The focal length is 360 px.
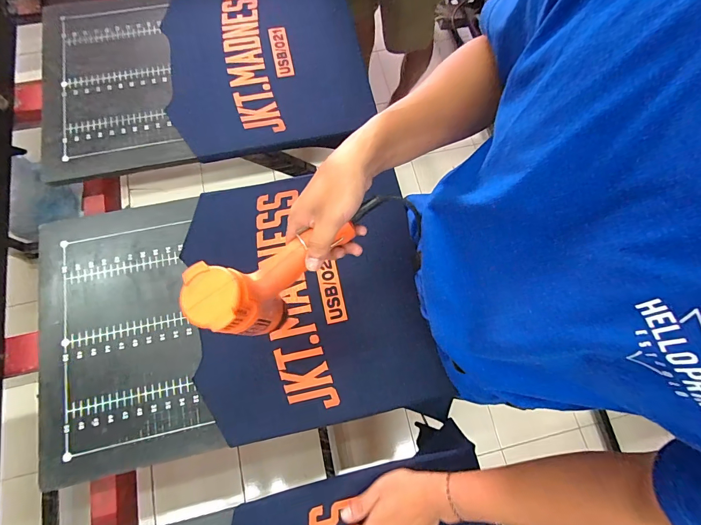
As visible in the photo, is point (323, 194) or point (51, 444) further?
point (51, 444)

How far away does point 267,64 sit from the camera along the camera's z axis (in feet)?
2.337

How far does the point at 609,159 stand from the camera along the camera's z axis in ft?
0.717

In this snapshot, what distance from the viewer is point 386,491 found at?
1.534 ft

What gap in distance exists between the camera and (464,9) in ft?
5.312

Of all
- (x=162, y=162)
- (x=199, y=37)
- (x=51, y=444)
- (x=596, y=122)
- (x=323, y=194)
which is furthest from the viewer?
(x=199, y=37)

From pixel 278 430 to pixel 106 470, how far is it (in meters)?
0.240

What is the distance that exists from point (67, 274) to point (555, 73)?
695 mm

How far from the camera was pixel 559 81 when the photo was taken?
24.8cm

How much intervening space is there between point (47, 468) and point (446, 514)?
543mm

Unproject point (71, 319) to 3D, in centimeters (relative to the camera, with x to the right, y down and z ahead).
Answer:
(-43.1, 8.8, 55.3)

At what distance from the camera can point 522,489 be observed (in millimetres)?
395

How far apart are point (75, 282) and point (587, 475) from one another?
73.5 cm

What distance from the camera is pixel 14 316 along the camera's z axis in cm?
144.2

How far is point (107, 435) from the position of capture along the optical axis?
0.512 meters

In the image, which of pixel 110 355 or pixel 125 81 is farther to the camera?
pixel 125 81

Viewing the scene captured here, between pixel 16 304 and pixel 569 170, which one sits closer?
pixel 569 170

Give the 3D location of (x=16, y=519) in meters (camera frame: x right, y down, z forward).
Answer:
(-1.161, 0.893, 1.245)

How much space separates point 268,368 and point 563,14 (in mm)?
520

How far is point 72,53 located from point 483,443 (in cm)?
103.1

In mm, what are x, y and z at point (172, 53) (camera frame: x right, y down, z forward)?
(-351, -412, 707)

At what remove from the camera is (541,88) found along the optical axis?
26.4cm

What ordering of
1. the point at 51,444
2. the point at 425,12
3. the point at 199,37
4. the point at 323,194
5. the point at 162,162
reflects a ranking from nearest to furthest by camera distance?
the point at 323,194
the point at 51,444
the point at 162,162
the point at 199,37
the point at 425,12
